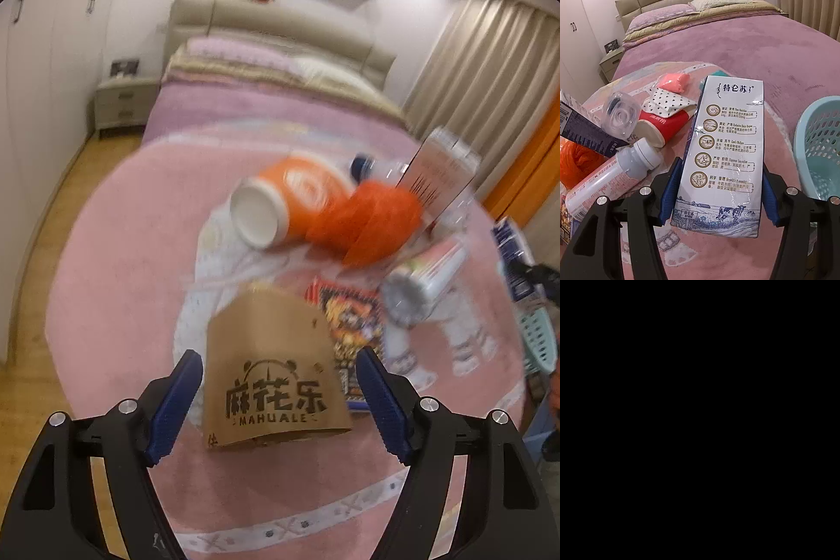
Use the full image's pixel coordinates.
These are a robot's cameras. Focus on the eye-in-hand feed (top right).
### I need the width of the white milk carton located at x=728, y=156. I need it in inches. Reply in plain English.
For the white milk carton located at x=728, y=156, the width is 2 in.

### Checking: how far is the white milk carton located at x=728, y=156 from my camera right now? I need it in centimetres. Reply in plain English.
Along the camera's viewing axis, the white milk carton located at x=728, y=156 is 10 cm out.

